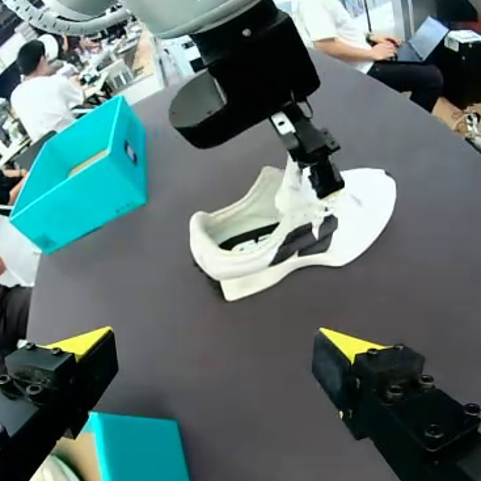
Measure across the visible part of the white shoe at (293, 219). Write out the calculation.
Actual span ≈ 12.2 cm
Endpoints: (278, 170), (308, 265)
Span in the image = sqrt((308 - 278)^2 + (265 - 170)^2) = 100 px
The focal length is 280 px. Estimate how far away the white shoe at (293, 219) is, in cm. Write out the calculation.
Depth = focal length * actual span / span in the image = 280 * 12.2 / 100 = 34.2 cm
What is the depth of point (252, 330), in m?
0.327
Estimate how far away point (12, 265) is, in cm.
217.7
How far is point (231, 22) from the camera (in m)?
0.128
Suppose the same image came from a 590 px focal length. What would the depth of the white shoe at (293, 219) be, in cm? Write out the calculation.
Depth = focal length * actual span / span in the image = 590 * 12.2 / 100 = 72.0 cm
